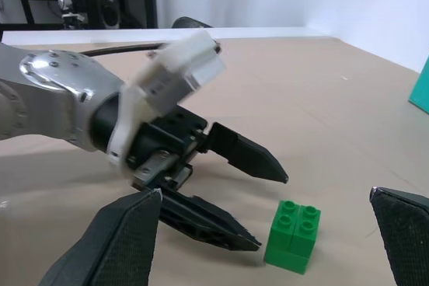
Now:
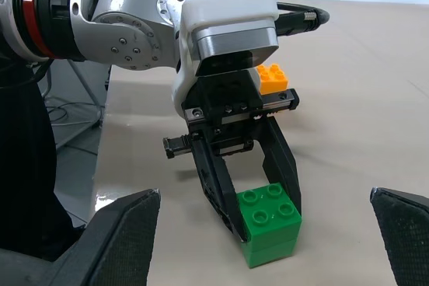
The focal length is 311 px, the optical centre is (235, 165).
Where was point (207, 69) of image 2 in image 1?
moved
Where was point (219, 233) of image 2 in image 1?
out of view
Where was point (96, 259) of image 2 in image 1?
on the gripper
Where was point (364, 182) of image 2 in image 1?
hidden
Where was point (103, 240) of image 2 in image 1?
on the gripper
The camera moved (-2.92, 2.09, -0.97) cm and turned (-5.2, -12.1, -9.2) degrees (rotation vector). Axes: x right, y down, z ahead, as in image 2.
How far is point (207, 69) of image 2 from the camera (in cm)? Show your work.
Same point in image 1: it moved, so can't triangulate
Depth by eye ≈ 16.0 cm
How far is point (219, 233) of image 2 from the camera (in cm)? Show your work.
Same point in image 1: out of view, so can't triangulate
Depth by eye ≈ 20.0 cm
